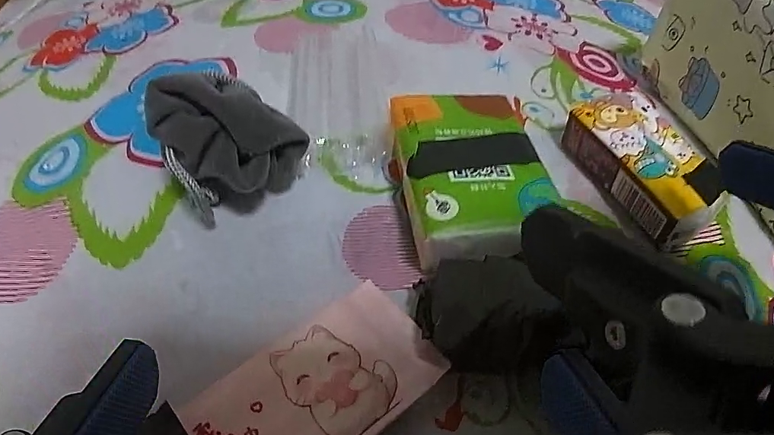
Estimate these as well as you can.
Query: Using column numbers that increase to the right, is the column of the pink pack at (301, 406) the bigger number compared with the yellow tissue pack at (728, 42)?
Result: no
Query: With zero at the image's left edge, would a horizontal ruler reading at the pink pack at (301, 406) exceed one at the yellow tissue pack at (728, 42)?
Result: no
